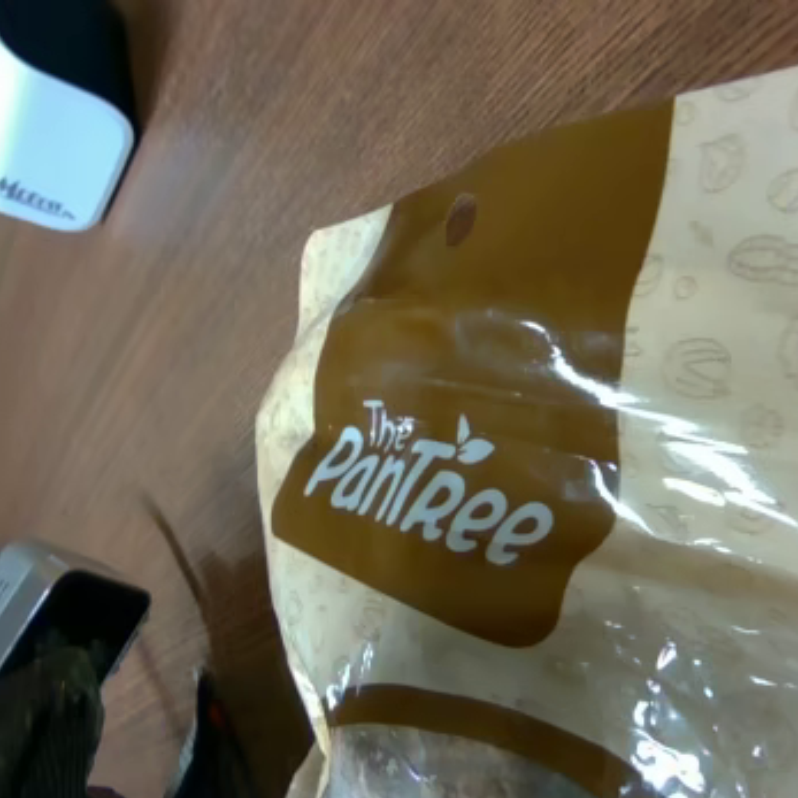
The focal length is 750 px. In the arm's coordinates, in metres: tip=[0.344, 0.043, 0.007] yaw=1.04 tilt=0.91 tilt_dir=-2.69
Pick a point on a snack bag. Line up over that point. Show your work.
Snack bag: at (723, 424)
Spot straight below the gripper: (488, 672)
Gap right in the picture ≈ 0.029 m
Gap up in the picture ≈ 0.033 m
Picture right, in the arm's axes = (cos(yaw), sin(yaw)) = (cos(1.04), sin(1.04)) = (0.506, 0.862)
Picture up, in the arm's axes = (-sin(yaw), cos(yaw)) = (-0.862, 0.506)
Move = gap right × picture right + gap up × picture up = 0.029 × (0.506, 0.862) + 0.033 × (-0.862, 0.506) = (-0.014, 0.042) m
Goal = tip + move = (0.344, 0.043) + (-0.014, 0.042) = (0.330, 0.085) m
Distance to move = √((-0.014)² + 0.042²) = 0.044 m
Lined up before moving (within 0.02 m)? 0.044 ≥ 0.02, so no
